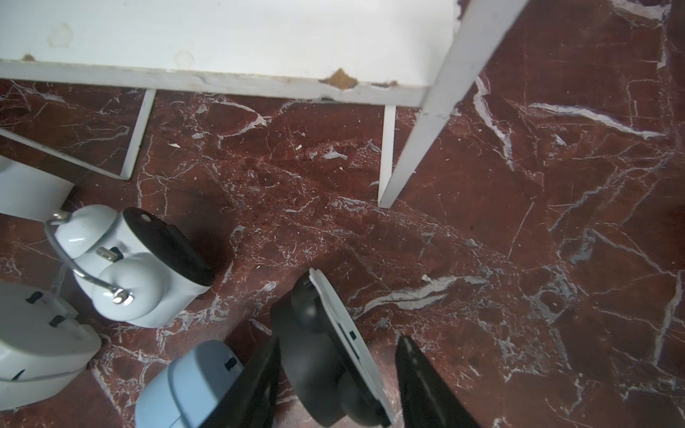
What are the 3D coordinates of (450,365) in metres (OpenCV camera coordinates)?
(0.100, 0.127, 0.211)

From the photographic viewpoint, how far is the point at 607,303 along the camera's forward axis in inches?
8.42

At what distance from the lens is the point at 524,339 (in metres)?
0.212

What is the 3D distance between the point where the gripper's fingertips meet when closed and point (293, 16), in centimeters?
12.5

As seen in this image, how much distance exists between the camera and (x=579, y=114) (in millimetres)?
253

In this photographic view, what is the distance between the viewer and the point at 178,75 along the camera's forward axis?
97mm

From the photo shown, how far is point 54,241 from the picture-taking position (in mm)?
147

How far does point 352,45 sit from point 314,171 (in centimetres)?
16.8

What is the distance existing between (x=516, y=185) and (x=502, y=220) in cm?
3.8

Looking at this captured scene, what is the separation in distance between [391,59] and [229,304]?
0.234 meters

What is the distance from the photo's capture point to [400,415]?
0.672ft

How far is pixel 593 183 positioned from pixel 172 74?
0.350m

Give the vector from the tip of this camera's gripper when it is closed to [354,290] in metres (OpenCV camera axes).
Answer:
(0.017, 0.020, 0.134)

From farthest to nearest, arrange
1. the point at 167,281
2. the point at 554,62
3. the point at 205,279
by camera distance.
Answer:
the point at 554,62 → the point at 205,279 → the point at 167,281

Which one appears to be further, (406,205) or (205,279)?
(406,205)

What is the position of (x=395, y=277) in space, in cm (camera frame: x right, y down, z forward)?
(5.6, 5.9, 22.9)

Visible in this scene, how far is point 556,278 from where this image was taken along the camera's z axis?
0.724 ft

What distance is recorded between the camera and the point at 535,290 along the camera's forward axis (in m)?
0.219

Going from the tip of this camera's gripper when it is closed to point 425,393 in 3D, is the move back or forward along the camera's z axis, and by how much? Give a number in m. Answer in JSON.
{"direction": "back", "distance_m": 0.028}

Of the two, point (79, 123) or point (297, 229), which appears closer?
point (297, 229)

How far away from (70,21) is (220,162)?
0.164 meters

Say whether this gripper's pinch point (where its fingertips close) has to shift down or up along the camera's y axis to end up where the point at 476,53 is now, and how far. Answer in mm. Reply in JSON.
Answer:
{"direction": "up", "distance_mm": 93}

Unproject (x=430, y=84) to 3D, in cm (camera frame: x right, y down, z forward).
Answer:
(3.4, -4.3, 8.7)

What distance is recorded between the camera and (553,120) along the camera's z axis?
0.253 meters

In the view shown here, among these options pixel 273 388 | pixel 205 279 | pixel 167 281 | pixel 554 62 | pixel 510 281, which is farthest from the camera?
pixel 554 62

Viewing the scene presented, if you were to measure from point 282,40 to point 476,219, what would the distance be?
0.224 meters

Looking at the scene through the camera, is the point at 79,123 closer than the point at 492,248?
No
